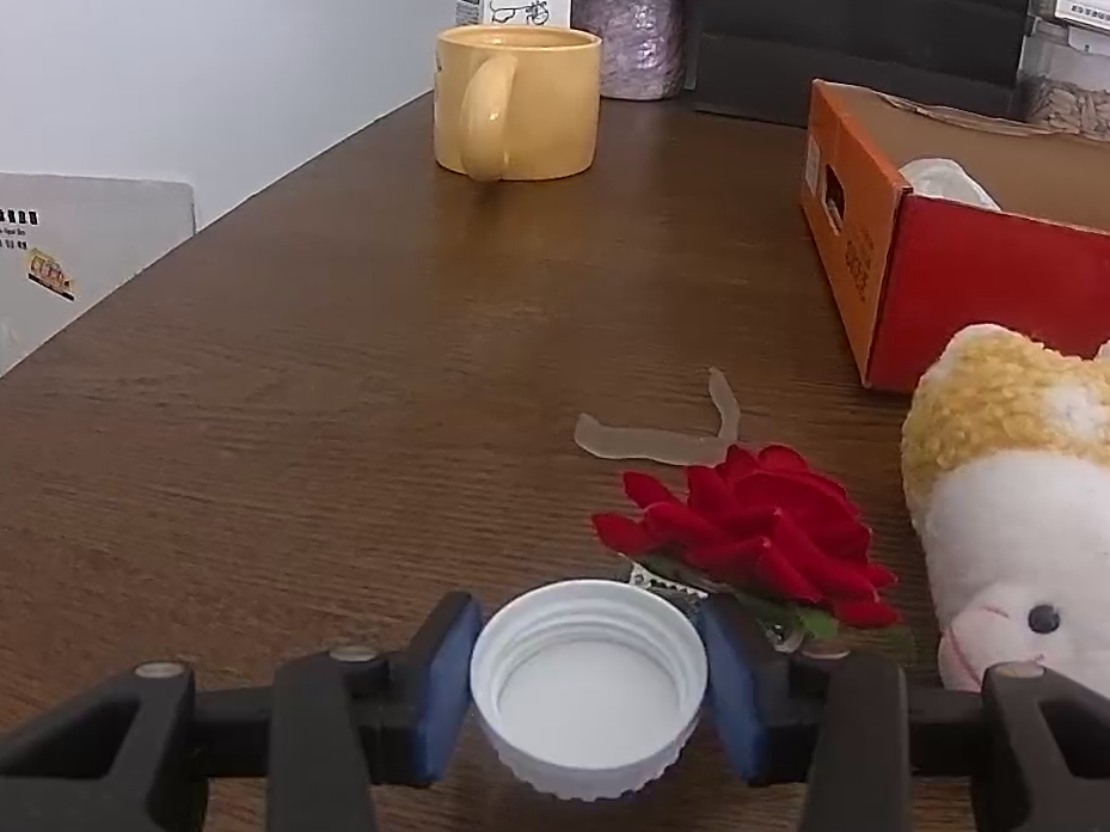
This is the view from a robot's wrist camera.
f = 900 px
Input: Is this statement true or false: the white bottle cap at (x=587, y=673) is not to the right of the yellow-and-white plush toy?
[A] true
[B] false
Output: [A]
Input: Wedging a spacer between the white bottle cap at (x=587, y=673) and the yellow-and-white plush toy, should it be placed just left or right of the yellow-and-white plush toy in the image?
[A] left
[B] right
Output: [A]
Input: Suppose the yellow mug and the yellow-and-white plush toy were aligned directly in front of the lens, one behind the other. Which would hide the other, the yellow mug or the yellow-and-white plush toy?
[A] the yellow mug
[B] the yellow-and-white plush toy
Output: [B]
